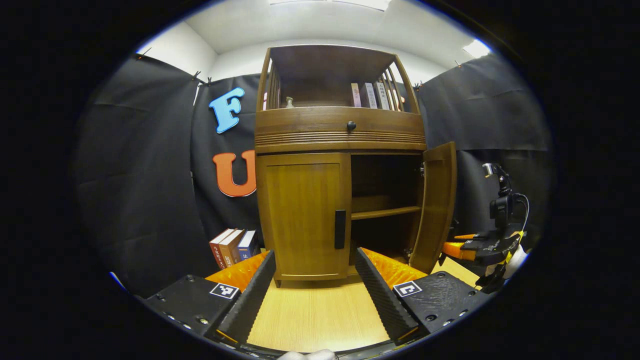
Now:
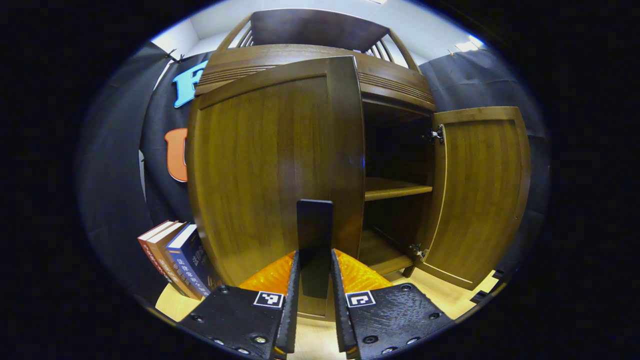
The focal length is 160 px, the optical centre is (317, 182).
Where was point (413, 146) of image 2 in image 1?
[408, 175]
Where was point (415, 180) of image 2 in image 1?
[411, 200]
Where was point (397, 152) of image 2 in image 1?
[399, 178]
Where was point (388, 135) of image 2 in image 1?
[393, 164]
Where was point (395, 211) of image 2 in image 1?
[396, 222]
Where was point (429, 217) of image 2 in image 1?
[416, 229]
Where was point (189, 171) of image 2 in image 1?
[260, 200]
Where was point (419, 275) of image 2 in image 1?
hidden
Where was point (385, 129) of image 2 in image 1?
[391, 158]
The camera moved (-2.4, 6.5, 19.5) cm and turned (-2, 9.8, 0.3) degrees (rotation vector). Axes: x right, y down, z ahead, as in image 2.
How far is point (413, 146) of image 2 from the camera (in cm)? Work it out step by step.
In image 1: (408, 175)
Lens distortion: too large to triangulate
Estimated depth ≈ 37.5 cm
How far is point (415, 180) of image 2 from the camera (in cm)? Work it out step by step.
In image 1: (411, 200)
Lens distortion: too large to triangulate
Estimated depth ≈ 38.3 cm
